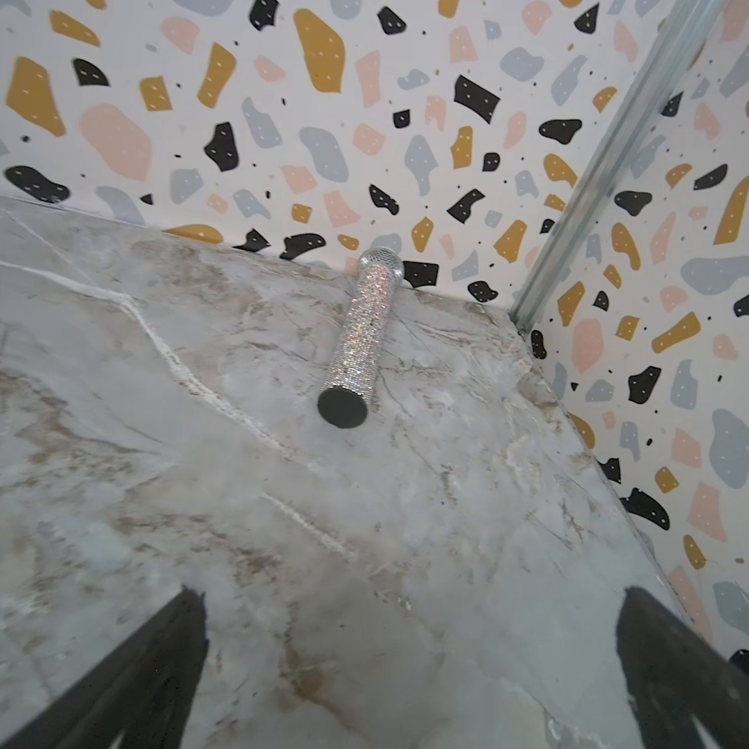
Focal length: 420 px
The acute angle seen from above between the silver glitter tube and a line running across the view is 80 degrees.
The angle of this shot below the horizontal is 38 degrees.
